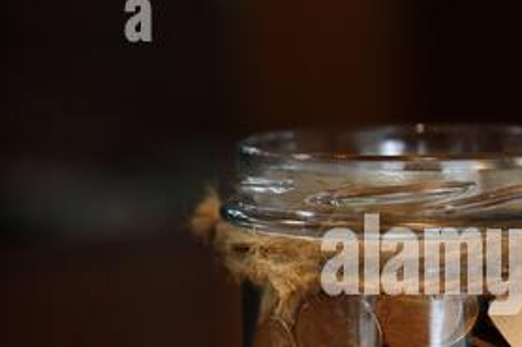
Find the distance between the surface at <391, 332> and the camera.

44.3 centimeters.

Find the distance between the copper coin at pixel <425, 319> and the camera.

44.0 centimeters.

Find the distance between the tip jar at pixel <380, 323> and the camera.

44.3 centimeters.

Find the distance between the jar mouth at pixel <414, 177> and the camera.

44.7 centimeters.

Find the distance between the twine and the camera.

44.8 centimeters.

